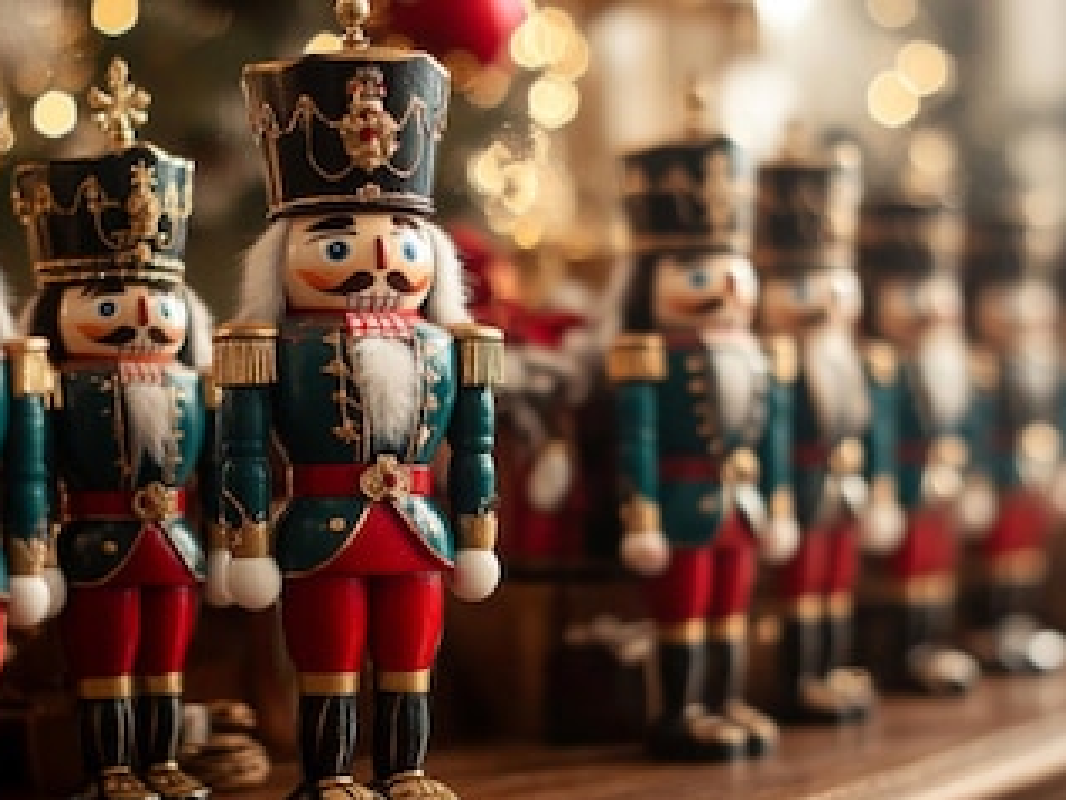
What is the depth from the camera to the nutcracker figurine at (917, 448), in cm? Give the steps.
Edge pixels: (911, 200), (923, 692)
Actual size across the line of sight ≈ 35.7 cm
Size in pixels = √((923 − 911)² + (692 − 200)²) = 492 px
Focal length ≈ 2160 px
Distance from the camera = focal length × actual size / size in pixels = 2160 × 35.7 / 492 = 156.7 cm
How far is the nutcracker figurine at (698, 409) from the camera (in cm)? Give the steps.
Edge pixels: (678, 140), (722, 758)
Actual size across the line of sight ≈ 37.0 cm
Size in pixels = √((722 − 678)² + (758 − 140)²) = 620 px
Distance from the camera = focal length × actual size / size in pixels = 2160 × 37.0 / 620 = 128.9 cm
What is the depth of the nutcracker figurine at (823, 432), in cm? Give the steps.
Edge pixels: (805, 158), (830, 722)
Actual size across the line of sight ≈ 36.9 cm
Size in pixels = √((830 − 805)² + (722 − 158)²) = 565 px
Distance from the camera = focal length × actual size / size in pixels = 2160 × 36.9 / 565 = 141.1 cm
